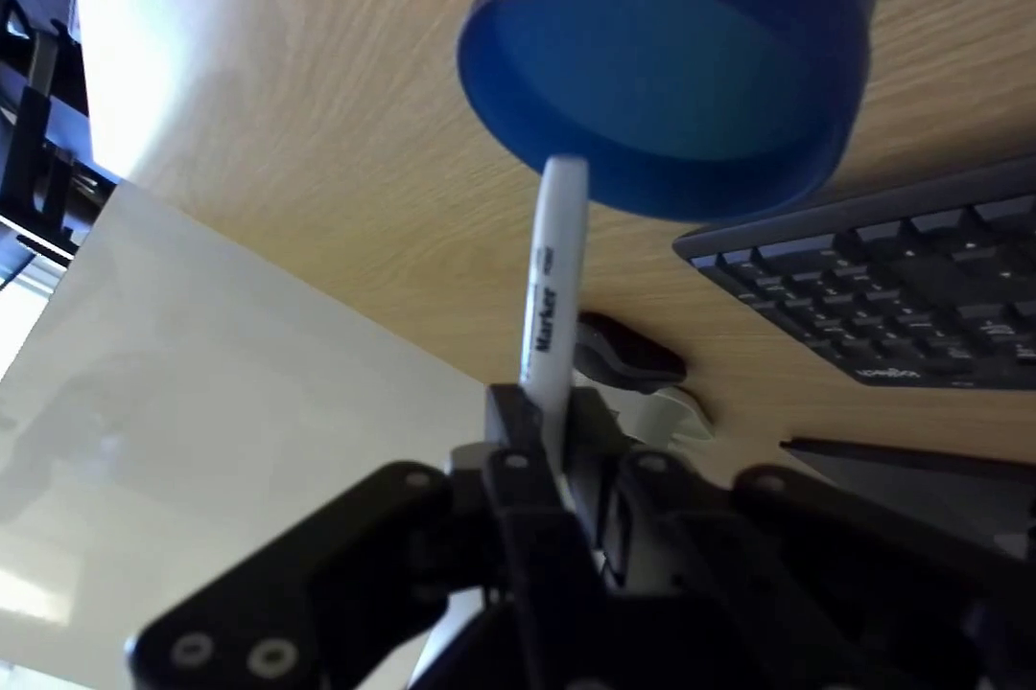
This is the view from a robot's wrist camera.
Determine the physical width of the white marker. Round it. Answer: Approximately 1 centimeter.
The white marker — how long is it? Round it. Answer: Looks like 6 centimeters.
